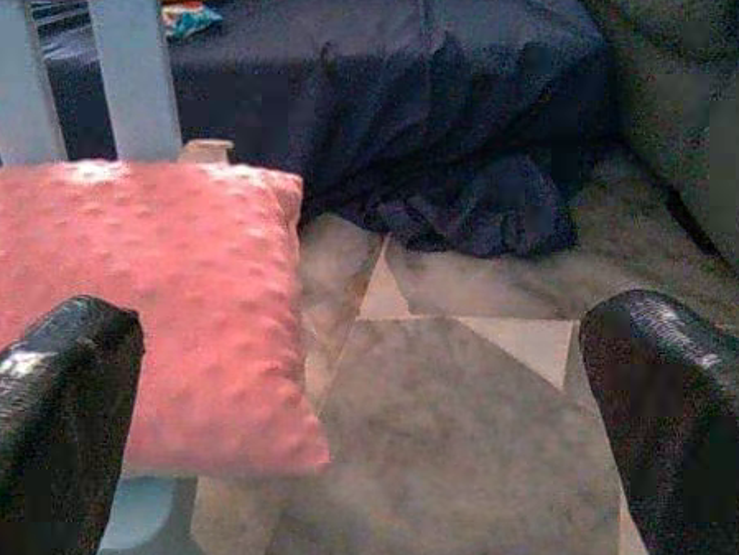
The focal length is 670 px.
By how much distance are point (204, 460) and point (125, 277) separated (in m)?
0.114

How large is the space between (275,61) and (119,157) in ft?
1.436

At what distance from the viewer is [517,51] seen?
0.883 metres

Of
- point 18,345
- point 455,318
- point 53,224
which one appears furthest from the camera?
point 455,318

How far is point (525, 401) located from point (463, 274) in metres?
0.199

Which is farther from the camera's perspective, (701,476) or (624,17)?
(624,17)

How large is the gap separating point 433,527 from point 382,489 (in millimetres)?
64

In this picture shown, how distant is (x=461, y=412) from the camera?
0.774m

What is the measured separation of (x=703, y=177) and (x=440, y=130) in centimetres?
33.1

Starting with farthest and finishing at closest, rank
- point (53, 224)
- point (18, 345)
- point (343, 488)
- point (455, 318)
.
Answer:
1. point (455, 318)
2. point (343, 488)
3. point (53, 224)
4. point (18, 345)

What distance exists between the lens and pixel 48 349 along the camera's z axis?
73 millimetres

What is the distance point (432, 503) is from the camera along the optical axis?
69.2 cm

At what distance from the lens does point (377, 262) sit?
923mm

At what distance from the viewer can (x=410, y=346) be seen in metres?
0.834

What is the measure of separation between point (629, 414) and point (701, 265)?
2.993 ft

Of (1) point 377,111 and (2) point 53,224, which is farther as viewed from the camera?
(1) point 377,111

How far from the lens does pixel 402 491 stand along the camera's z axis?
2.296 ft

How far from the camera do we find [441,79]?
0.888 meters

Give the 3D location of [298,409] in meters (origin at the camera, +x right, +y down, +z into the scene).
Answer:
(-0.036, 0.066, 0.332)

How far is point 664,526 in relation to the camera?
0.278 feet

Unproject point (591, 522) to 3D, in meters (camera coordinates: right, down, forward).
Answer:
(0.219, 0.244, 0.682)

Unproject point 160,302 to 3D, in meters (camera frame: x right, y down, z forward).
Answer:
(-0.113, 0.014, 0.352)

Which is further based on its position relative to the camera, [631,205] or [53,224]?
[631,205]
